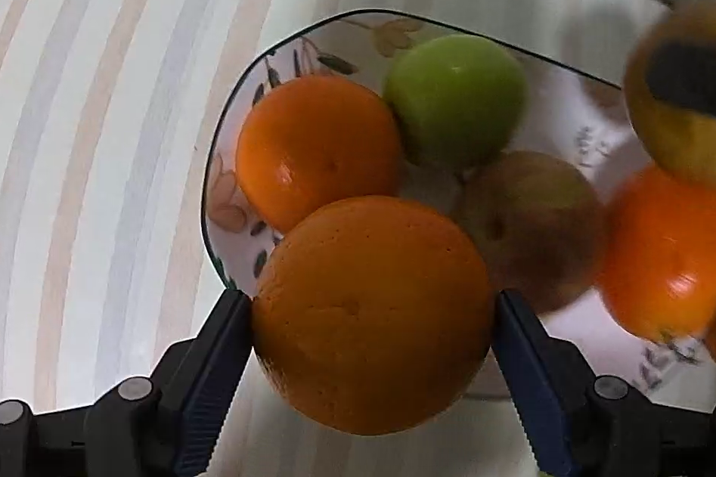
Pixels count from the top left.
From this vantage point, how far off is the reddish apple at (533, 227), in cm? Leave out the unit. 15.2
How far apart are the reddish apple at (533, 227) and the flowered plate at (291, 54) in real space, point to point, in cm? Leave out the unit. 11.8
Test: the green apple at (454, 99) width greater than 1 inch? Yes.
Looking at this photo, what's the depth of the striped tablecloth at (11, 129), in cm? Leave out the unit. 18.5
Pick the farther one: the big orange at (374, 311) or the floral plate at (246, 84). floral plate
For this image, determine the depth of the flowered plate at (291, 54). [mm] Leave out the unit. 188
